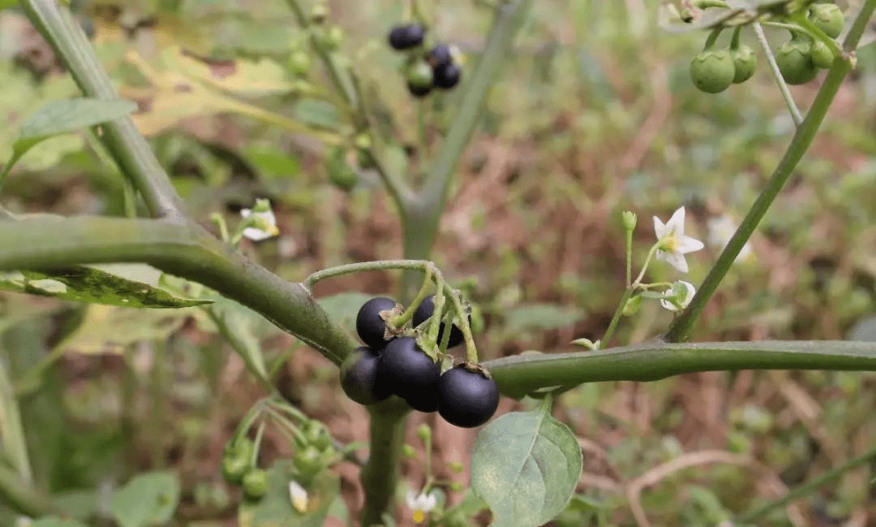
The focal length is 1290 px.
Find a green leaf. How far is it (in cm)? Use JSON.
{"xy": [282, 501], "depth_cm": 22.2}
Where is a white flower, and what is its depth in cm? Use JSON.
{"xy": [675, 240], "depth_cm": 20.4}
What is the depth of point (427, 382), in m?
0.171
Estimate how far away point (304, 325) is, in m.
0.176
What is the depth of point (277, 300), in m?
0.171
